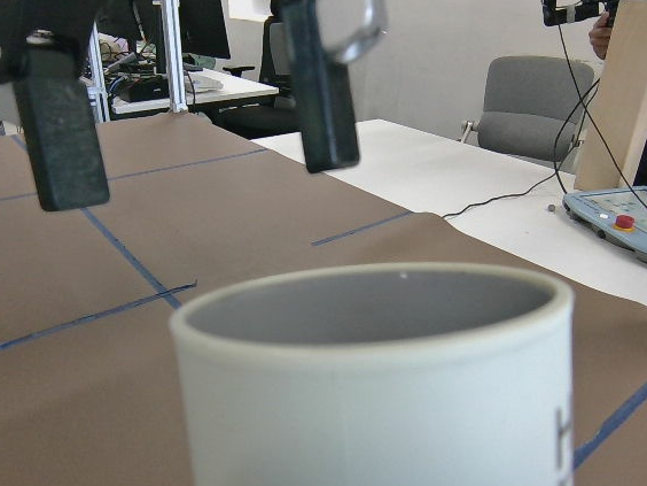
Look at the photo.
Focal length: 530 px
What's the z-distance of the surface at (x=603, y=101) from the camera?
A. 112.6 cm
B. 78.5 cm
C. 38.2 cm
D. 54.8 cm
A
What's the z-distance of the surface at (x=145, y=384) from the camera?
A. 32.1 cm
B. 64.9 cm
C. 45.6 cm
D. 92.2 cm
C
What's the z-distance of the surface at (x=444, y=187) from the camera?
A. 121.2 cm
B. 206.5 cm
A
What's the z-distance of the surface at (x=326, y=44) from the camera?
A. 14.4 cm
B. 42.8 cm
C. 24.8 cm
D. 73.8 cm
C
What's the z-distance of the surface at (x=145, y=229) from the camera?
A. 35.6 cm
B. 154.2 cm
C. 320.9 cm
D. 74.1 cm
D
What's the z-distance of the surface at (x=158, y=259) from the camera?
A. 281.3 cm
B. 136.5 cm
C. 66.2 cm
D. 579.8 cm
C
